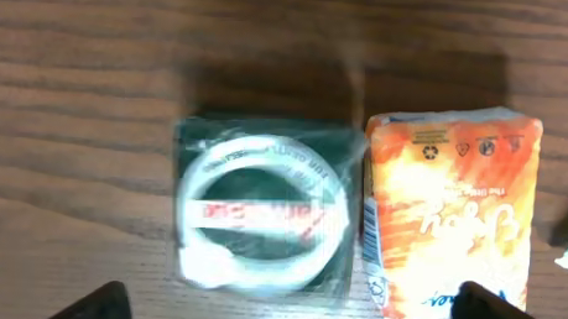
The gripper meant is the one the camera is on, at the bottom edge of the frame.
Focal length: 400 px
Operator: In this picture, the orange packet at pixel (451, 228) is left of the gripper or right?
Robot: Easy: right.
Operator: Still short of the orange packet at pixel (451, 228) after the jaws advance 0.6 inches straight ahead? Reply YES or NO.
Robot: YES
